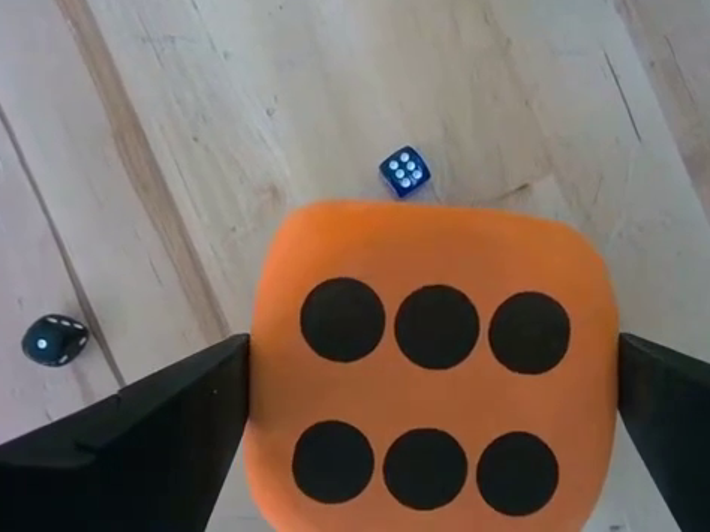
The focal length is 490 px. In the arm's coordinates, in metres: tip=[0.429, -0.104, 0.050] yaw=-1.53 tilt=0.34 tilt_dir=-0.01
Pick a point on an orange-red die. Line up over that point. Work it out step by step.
Orange-red die: at (430, 385)
Where the gripper would land: (435, 351)
Error right in the image: about -0.002 m
Error up in the image: about -0.004 m
Image right, in the arm's axes = (cos(yaw), sin(yaw)) = (cos(-1.53), sin(-1.53)) = (0.041, -0.999)
Image up, in the arm's axes = (-sin(yaw), cos(yaw)) = (0.999, 0.041)
Move = error right * image right + error up * image up = -0.002 * (0.041, -0.999) + (-0.004) * (0.999, 0.041) = (-0.004, 0.002) m
New position = tip + move = (0.429, -0.104) + (-0.004, 0.002) = (0.425, -0.102) m
Distance to move = sqrt((-0.004)^2 + 0.002^2) = 0.004 m
Lined up before the move (within 0.02 m)? 0.004 < 0.02, so yes
